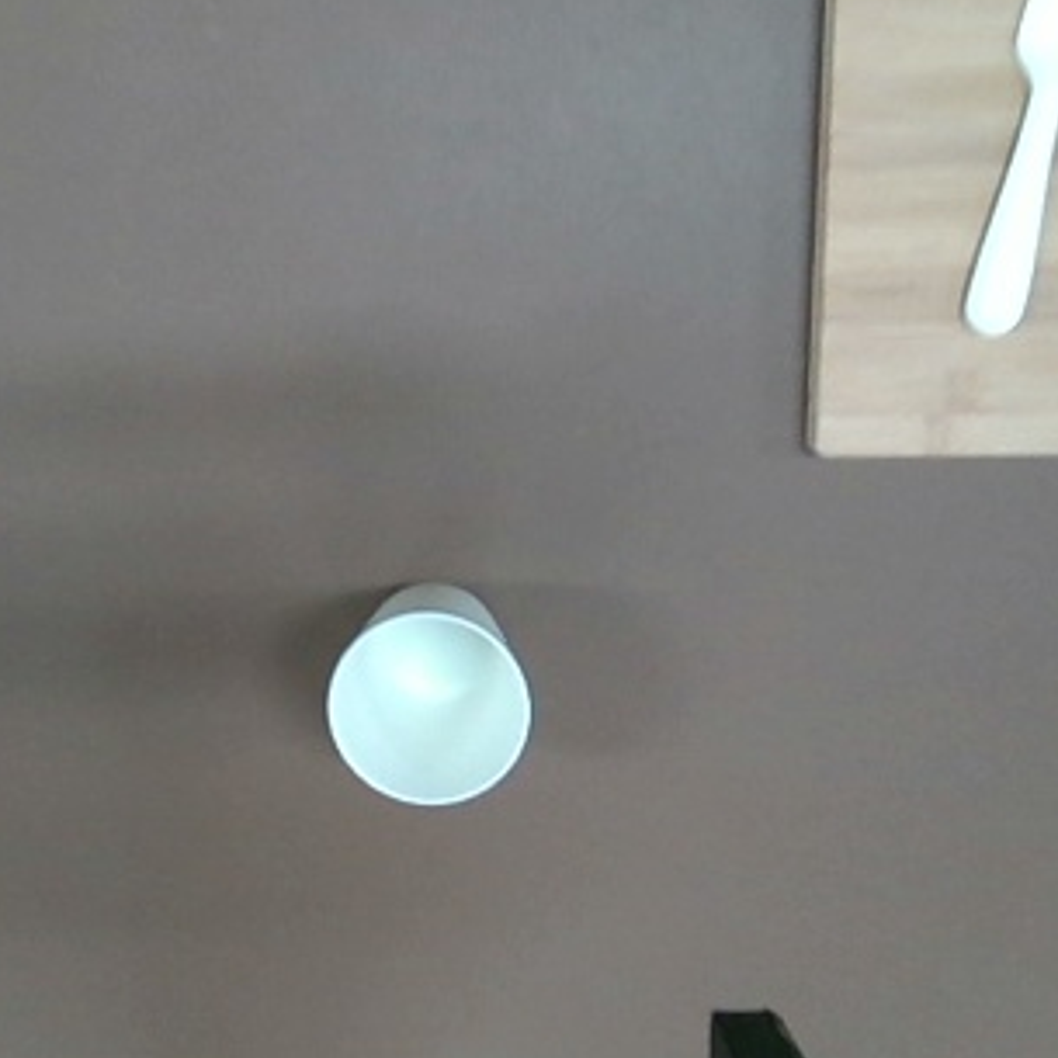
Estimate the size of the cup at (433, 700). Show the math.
Actual span: about 8.4 cm
Edges: (359, 775), (501, 633)
Span in the image = sqrt((501 - 359)^2 + (775 - 633)^2) = 201 px
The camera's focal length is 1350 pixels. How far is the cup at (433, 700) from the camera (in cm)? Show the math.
Distance = focal length * actual span / span in the image = 1350 * 8.4 / 201 = 56.4 cm
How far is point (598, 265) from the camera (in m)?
0.544
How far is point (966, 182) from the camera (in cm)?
51.8
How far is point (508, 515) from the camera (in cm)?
57.0
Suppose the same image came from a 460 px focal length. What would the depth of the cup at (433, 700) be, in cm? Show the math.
Distance = focal length * actual span / span in the image = 460 * 8.4 / 201 = 19.2 cm
